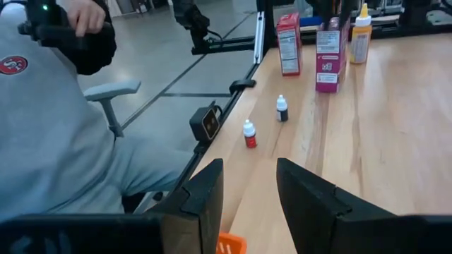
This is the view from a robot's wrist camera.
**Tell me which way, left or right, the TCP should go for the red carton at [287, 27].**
right

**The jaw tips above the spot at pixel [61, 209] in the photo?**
yes

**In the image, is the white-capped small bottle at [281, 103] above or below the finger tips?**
above

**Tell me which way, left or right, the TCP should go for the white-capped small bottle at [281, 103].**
right

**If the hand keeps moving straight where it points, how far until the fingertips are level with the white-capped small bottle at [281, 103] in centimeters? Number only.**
28.5

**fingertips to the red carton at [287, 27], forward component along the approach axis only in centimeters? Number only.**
41.8

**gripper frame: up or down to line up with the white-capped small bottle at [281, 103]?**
down

